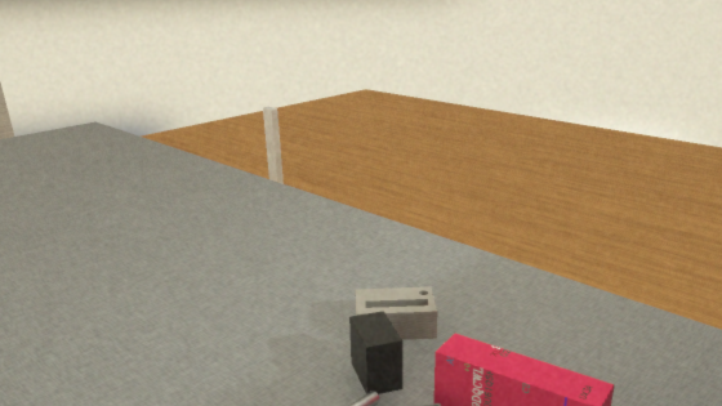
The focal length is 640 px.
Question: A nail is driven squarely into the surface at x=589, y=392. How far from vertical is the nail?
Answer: About 0 degrees

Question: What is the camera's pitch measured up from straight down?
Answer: About 70 degrees

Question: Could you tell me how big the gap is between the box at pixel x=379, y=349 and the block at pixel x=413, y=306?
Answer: About 3.5 cm

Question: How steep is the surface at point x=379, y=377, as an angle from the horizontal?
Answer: About 90 degrees

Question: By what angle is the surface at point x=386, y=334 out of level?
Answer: About 0 degrees

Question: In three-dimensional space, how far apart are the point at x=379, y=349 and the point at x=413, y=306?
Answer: About 14.2 cm

